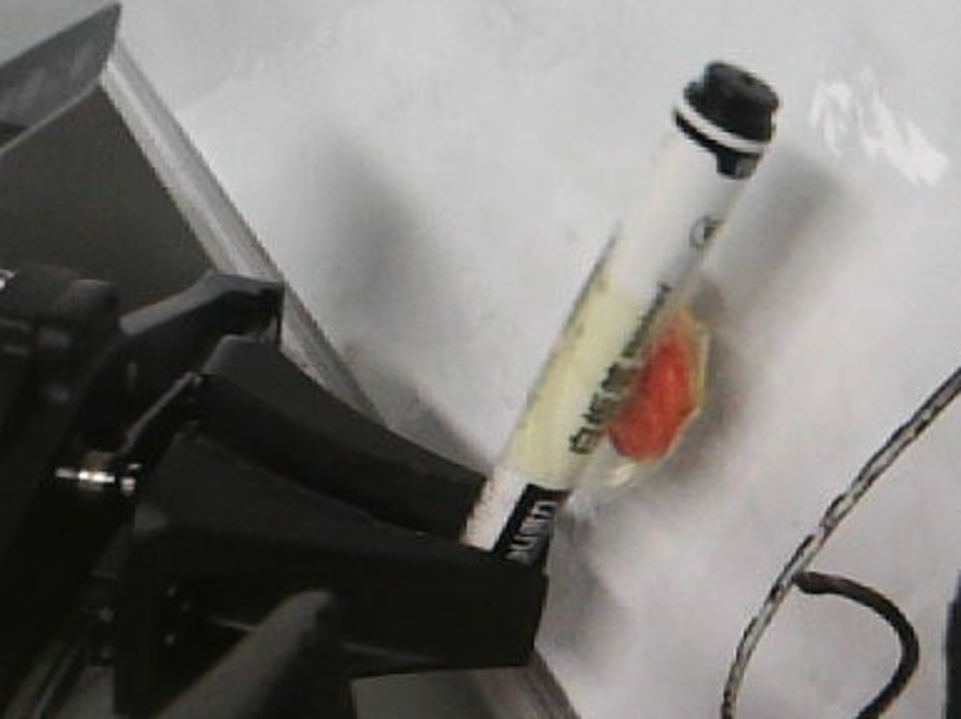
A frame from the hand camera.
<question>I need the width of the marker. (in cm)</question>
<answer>1.6 cm</answer>
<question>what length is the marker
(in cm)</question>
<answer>9.8 cm</answer>
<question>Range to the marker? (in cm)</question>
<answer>19.8 cm</answer>
